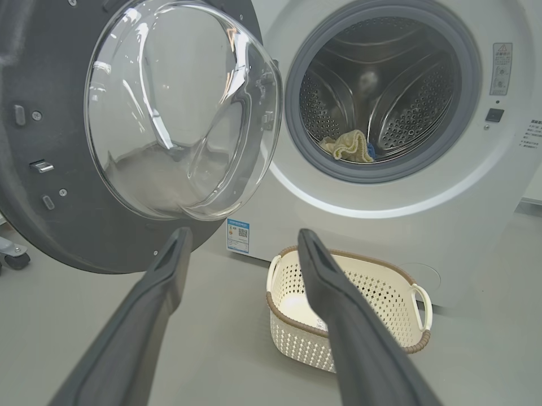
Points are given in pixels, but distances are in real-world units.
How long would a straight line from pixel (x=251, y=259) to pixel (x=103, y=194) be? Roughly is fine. 59 centimeters
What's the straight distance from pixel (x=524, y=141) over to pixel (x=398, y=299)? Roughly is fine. 37 centimeters
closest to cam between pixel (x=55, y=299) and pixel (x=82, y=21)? pixel (x=82, y=21)
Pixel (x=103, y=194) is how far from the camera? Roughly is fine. 29 centimeters
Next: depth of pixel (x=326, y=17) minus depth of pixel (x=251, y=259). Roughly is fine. -36 centimeters
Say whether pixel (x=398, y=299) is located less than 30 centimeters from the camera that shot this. no
